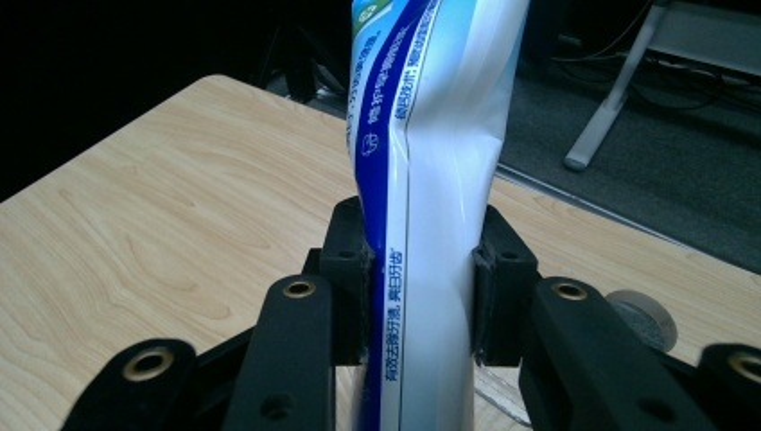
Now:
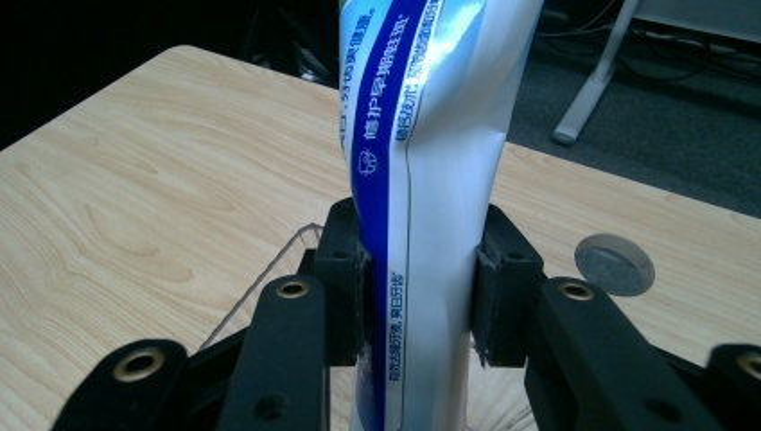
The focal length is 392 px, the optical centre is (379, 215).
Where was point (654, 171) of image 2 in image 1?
[664, 201]
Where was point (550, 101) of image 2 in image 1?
[561, 126]
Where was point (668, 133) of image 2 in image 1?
[679, 163]
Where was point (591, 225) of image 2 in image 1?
[614, 280]
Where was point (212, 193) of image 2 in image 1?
[248, 229]
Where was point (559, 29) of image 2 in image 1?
[572, 55]
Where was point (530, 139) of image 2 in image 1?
[541, 163]
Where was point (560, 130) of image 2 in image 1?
[572, 156]
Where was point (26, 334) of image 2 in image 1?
[73, 365]
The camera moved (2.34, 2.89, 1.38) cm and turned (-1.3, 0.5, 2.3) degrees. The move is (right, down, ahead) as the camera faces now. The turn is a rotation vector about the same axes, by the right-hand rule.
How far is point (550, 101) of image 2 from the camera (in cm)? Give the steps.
In image 1: (561, 126)
Lens distortion: small
Corrected for the turn = (561, 126) rotated by (1.3, -0.5, -2.3) degrees = (554, 110)
Disparity in y = 110 - 101 = 9 px, too small to triangulate
Depth ≈ 138.0 cm
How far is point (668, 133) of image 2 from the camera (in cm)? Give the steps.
In image 1: (679, 163)
Lens distortion: small
Corrected for the turn = (679, 163) rotated by (1.3, -0.5, -2.3) degrees = (672, 142)
Disparity in y = 142 - 133 = 9 px, too small to triangulate
Depth ≈ 124.5 cm
